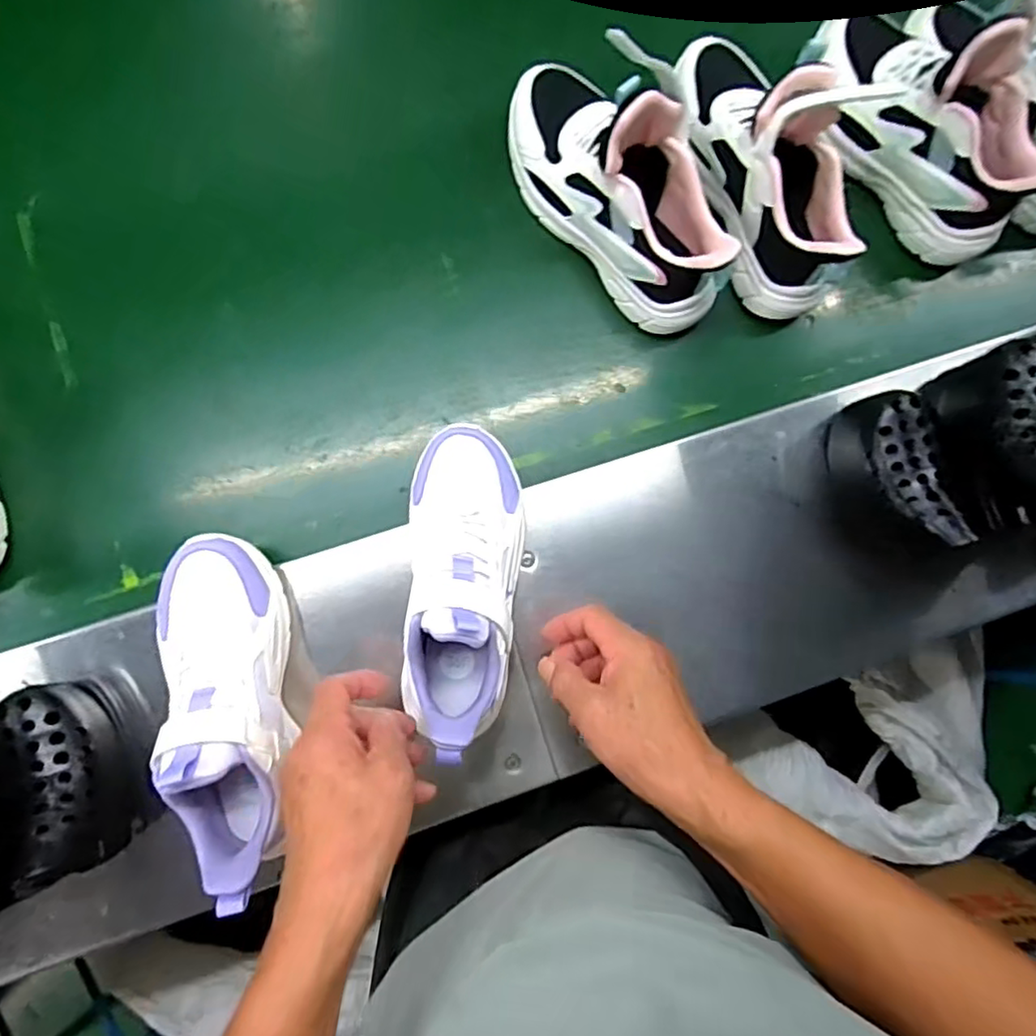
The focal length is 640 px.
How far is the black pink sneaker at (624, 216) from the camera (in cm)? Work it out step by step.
Edge pixels: (525, 71), (721, 288)
True size parallel to the image plane ≈ 23.4 cm
Apparent size = √((721 - 525)² + (288 - 71)²) = 292 px
Depth = focal length · true size / apparent size = 640 · 23.4 / 292 = 51.3 cm
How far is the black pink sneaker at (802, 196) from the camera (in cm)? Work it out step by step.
Edge pixels: (793, 68), (793, 319)
True size parallel to the image plane ≈ 20.8 cm
Apparent size = 319 - 68 = 251 px
Depth = focal length · true size / apparent size = 640 · 20.8 / 251 = 53.0 cm
